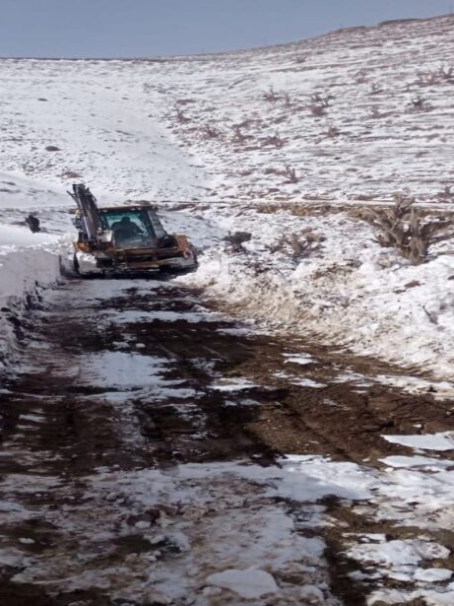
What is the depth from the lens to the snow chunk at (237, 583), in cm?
344.7
